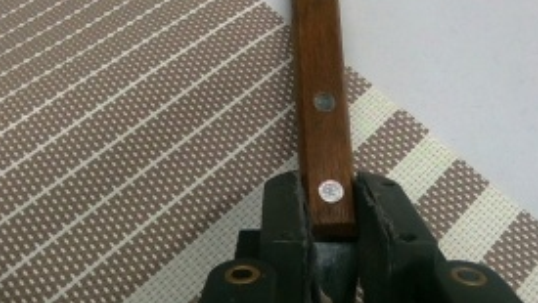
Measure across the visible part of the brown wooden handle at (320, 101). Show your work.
Real size ≈ 1.1 cm
Edge pixels: (298, 103), (345, 100)
Size in the image = sqrt((345 - 298)^2 + (103 - 100)^2) = 47 px
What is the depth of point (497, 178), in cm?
12.5
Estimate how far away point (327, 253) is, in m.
0.088
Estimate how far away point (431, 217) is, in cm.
11.8
